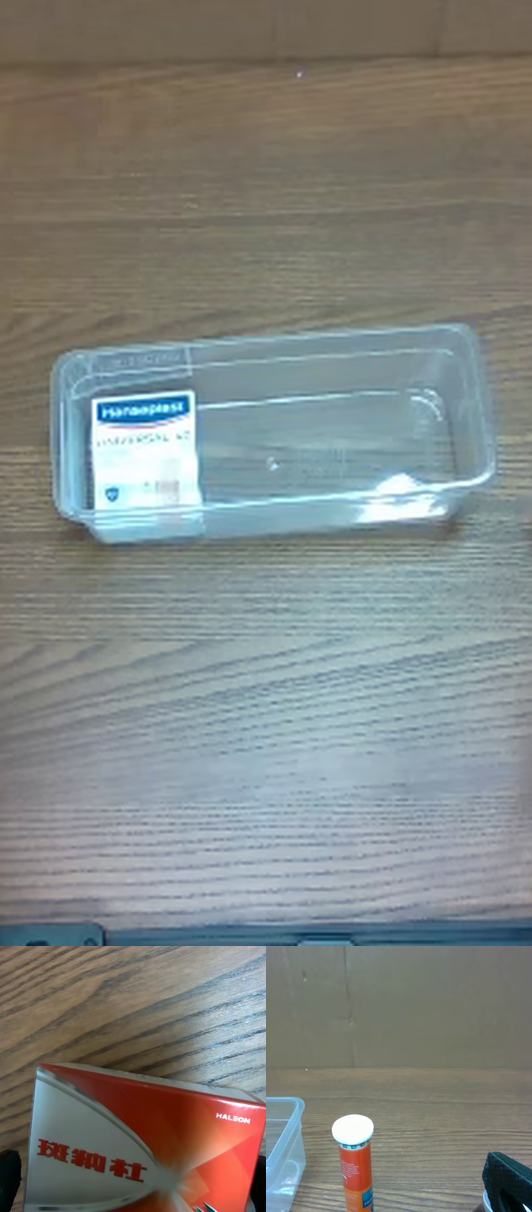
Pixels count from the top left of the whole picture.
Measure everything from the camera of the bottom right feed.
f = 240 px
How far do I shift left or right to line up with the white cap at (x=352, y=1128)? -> 1.2cm to the left.
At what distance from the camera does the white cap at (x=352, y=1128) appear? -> Roughly 19.7cm.
